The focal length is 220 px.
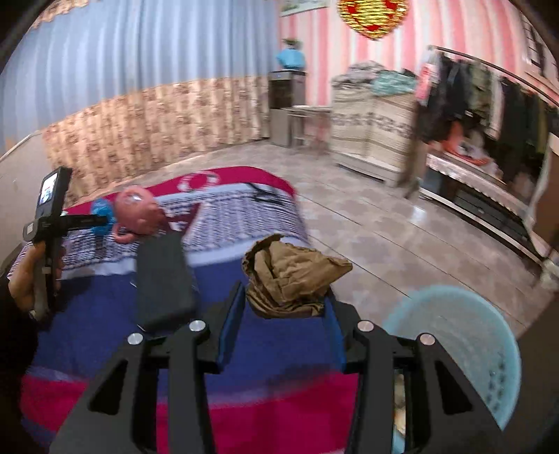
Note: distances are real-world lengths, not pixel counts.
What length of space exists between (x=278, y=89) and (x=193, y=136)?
1.209 metres

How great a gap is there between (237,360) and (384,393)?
0.550ft

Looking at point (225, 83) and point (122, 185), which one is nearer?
point (122, 185)

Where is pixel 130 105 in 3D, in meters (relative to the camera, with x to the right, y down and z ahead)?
(-1.528, -1.267, 1.529)

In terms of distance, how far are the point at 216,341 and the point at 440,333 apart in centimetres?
36.9

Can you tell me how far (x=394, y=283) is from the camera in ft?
2.808

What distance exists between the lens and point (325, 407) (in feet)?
0.440

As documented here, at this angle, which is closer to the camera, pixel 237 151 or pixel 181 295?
pixel 181 295

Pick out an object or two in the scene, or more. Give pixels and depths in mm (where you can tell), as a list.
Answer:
- crumpled brown paper wad (289, 275): 107 mm
- pale blue bin (464, 345)

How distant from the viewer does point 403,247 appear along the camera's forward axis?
1055 millimetres

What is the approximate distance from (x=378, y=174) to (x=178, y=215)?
5.826ft

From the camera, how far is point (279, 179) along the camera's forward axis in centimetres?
52.0

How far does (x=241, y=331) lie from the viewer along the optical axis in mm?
200

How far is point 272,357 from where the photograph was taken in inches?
6.96

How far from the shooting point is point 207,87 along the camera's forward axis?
2.012 m

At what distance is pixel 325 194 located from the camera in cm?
154.2

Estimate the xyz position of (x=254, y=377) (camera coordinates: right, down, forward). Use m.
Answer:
(-0.023, 0.132, 0.158)

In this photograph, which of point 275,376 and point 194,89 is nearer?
point 275,376
